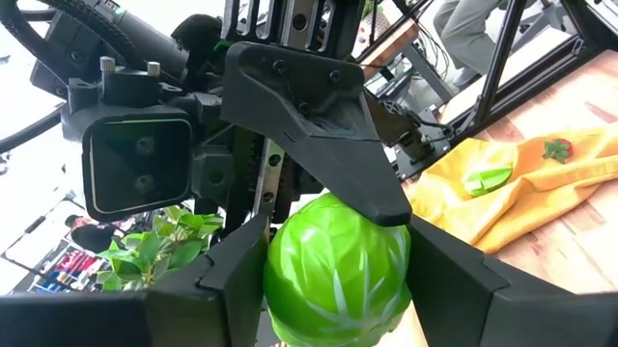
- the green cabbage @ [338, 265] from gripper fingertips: 3 cm
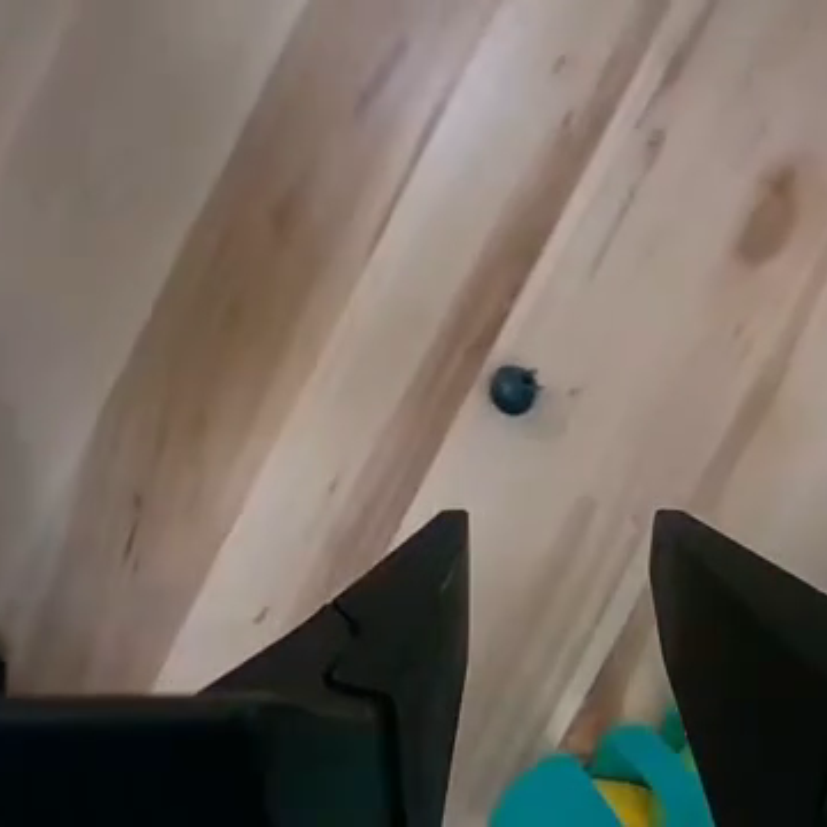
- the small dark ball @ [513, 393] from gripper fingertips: 11 cm
